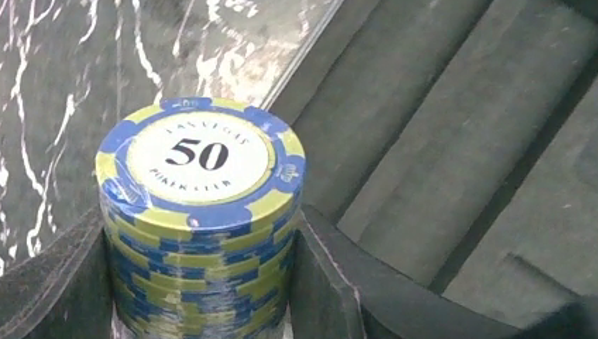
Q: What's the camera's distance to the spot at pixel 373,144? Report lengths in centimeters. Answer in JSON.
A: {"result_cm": 28.9}
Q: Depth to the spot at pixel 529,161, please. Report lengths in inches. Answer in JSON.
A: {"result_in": 10.9}
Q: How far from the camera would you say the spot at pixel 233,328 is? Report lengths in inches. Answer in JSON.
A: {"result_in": 4.8}
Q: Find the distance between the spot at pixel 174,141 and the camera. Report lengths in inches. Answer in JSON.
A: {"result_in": 4.7}
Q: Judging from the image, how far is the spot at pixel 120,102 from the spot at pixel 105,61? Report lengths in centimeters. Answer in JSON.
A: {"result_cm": 2.4}
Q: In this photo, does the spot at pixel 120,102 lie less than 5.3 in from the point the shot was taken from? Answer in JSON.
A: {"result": false}
